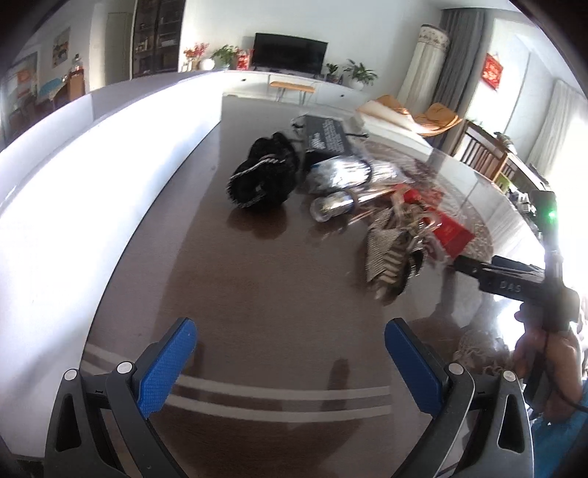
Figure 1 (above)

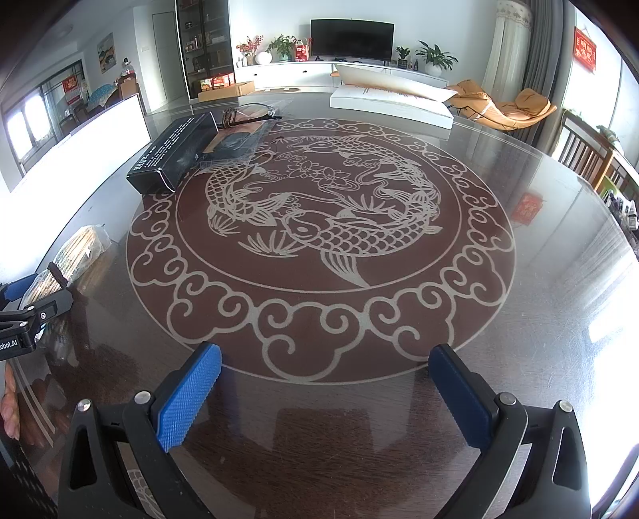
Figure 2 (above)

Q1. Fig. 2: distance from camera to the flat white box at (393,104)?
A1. Roughly 306 mm

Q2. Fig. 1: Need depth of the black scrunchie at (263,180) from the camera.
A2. Roughly 185 mm

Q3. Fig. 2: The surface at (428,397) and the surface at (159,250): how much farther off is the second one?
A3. Roughly 53 mm

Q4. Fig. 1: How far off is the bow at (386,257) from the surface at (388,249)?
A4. Roughly 7 mm

